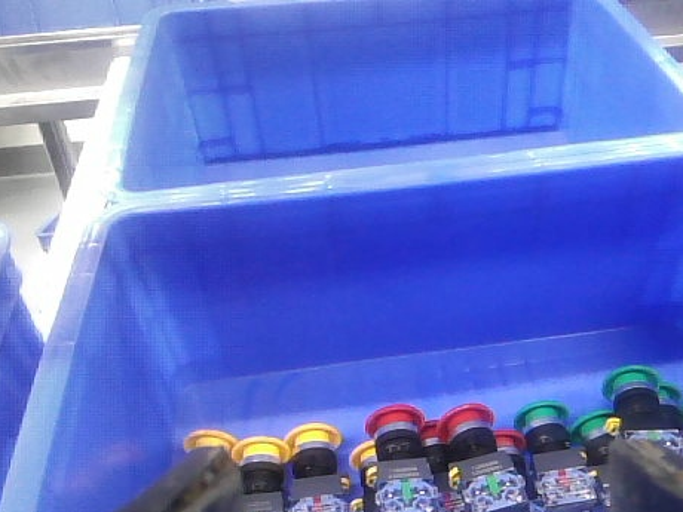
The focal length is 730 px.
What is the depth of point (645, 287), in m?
0.553
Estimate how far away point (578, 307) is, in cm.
55.7
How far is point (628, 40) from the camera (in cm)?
63.3
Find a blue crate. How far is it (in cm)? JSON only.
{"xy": [248, 89], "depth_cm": 72.9}
